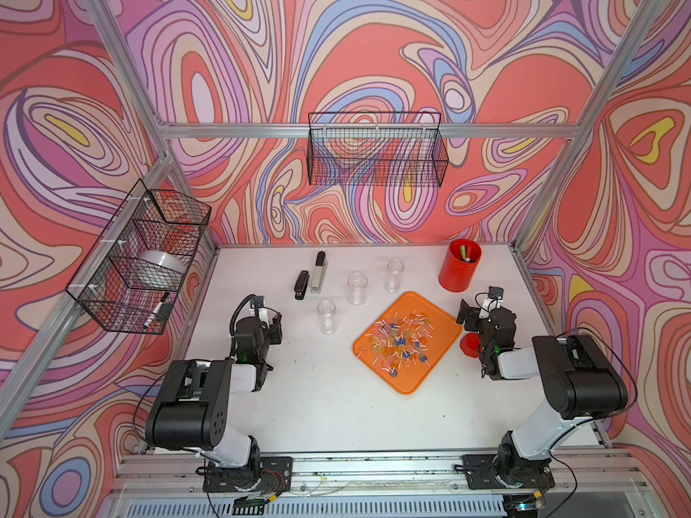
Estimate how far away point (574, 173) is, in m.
0.97
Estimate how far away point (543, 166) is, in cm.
101.9
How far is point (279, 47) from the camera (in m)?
0.78
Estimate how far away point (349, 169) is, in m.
1.03
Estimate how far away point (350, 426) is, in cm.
82.8
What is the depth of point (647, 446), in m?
0.73
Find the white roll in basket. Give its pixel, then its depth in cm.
(151, 268), 71.1 cm
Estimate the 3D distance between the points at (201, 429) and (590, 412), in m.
0.57
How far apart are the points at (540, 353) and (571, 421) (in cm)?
11.1
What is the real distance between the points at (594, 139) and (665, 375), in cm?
62.4
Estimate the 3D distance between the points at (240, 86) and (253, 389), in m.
0.76
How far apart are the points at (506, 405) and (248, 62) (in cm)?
110.4
